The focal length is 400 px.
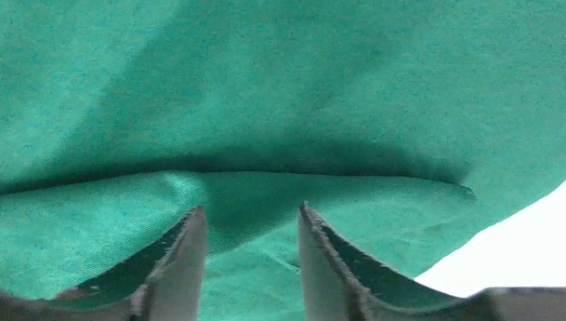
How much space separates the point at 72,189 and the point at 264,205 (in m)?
0.083

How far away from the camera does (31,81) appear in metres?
0.137

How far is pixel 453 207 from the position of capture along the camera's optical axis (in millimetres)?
232

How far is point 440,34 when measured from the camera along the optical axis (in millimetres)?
168

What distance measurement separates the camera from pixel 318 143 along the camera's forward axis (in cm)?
19.3

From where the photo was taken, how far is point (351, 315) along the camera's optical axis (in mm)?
66

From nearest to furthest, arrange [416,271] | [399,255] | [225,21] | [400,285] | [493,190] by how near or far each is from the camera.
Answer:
[400,285]
[225,21]
[493,190]
[399,255]
[416,271]

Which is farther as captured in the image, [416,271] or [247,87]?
[416,271]

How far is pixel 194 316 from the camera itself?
0.113 m

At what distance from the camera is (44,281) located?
0.579 ft

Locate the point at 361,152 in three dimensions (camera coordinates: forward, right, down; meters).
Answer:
(0.204, 0.039, -0.004)

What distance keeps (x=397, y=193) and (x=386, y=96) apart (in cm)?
5.5

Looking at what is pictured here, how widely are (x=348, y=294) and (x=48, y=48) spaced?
0.124m

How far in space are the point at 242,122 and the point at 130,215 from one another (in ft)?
0.203

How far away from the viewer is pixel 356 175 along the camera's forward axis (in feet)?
0.706

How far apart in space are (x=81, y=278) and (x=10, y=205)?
0.157 feet

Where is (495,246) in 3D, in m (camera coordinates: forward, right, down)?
(0.307, 0.158, 0.064)

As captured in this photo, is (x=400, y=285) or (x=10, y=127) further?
(x=10, y=127)

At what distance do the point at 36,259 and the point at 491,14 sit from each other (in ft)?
0.711

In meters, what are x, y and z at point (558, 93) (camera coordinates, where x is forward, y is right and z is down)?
(0.212, 0.138, -0.034)

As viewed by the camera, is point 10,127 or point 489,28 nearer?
point 10,127

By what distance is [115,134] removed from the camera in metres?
0.160

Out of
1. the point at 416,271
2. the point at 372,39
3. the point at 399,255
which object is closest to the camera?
the point at 372,39
